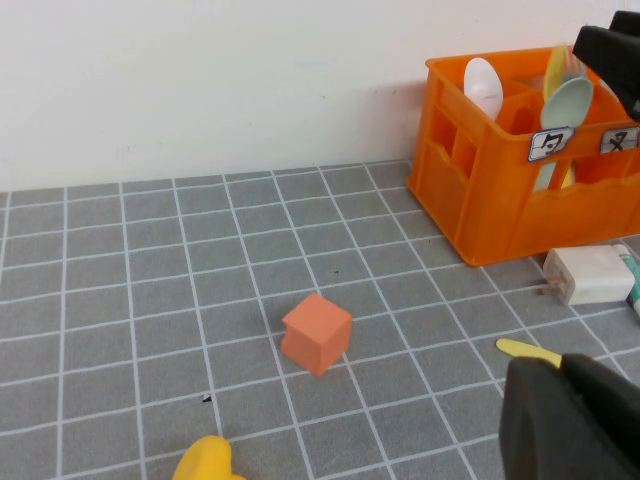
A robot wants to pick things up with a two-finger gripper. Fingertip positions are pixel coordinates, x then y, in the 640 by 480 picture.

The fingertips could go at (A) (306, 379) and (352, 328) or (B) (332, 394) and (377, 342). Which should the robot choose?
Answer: A

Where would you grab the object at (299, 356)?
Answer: [[288, 376], [357, 324]]

